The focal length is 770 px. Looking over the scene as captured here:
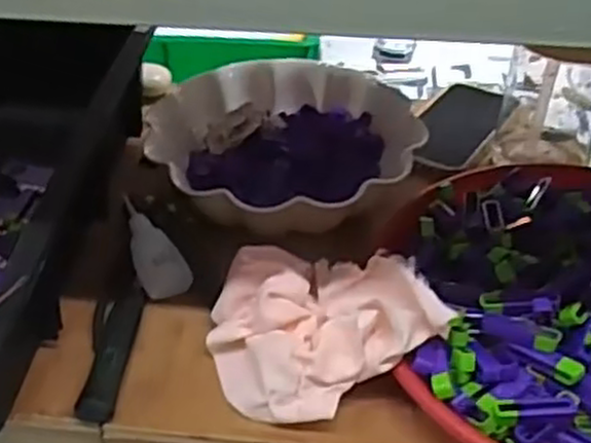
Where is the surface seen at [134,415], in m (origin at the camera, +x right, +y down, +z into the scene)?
(-0.097, 0.117, 0.458)

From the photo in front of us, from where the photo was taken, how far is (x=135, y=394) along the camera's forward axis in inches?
18.52

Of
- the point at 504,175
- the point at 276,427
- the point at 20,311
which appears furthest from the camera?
the point at 504,175

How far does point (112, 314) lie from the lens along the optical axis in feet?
1.689

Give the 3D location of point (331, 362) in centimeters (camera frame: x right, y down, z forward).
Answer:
(2.1, 8.2, 45.0)

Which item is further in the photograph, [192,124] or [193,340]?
[192,124]

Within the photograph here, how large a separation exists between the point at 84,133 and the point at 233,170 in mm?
136

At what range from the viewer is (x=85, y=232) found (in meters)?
0.565

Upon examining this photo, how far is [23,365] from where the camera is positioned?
0.464 m

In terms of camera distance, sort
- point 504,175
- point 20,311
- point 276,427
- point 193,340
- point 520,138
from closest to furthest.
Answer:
point 20,311 → point 276,427 → point 193,340 → point 504,175 → point 520,138

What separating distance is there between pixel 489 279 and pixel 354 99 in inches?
10.17

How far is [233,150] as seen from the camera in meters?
0.640

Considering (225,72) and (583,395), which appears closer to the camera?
(583,395)

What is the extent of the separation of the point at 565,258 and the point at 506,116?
20.4cm

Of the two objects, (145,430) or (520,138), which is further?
(520,138)

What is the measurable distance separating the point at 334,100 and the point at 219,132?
12.5 cm

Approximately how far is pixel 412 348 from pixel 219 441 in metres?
0.125

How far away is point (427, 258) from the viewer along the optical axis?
1.744ft

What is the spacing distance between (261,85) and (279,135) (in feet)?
0.266

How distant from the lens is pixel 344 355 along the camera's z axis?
0.447 metres

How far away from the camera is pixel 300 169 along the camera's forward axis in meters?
0.625

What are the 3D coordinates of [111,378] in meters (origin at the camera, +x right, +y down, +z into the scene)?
(-0.113, 0.097, 0.468)

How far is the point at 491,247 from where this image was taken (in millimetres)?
523
